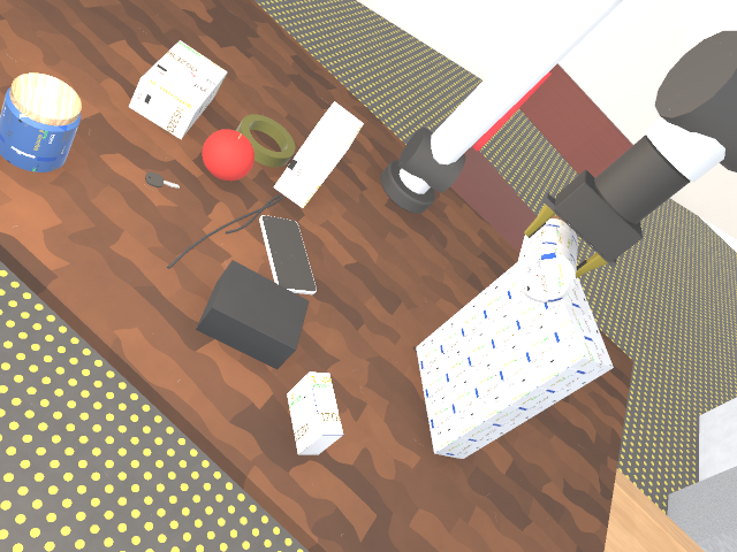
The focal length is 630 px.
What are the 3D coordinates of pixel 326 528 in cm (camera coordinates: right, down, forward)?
(-5.1, 30.8, 76.6)

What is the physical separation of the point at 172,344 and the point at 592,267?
51.7 cm

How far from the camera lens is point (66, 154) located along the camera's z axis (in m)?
0.842

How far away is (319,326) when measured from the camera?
0.960 metres

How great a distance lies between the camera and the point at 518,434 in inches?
42.32

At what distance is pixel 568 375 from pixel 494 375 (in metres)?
0.117

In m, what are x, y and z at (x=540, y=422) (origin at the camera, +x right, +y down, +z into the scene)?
(0.309, 0.264, 1.128)

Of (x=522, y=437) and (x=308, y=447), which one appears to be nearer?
(x=308, y=447)

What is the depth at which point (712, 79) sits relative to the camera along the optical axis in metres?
0.558

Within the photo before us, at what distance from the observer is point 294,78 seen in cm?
134.6

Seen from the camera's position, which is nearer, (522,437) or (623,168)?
(623,168)

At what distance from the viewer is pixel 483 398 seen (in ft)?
2.897

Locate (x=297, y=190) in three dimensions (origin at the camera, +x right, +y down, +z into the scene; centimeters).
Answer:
(-12.2, -14.8, 108.2)

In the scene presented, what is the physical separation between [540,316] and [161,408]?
1.629 feet

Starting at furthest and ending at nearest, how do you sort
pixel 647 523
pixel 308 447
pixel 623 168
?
pixel 647 523 > pixel 308 447 > pixel 623 168

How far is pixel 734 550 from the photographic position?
2.106m

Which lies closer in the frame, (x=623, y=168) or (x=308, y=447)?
(x=623, y=168)

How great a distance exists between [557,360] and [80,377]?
1103mm

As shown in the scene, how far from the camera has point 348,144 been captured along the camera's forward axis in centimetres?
101.3

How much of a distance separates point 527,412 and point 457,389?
0.116 metres

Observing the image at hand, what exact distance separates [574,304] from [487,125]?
45.1 centimetres

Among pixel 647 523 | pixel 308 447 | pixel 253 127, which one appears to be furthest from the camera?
pixel 647 523

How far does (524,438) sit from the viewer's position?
107.6 centimetres
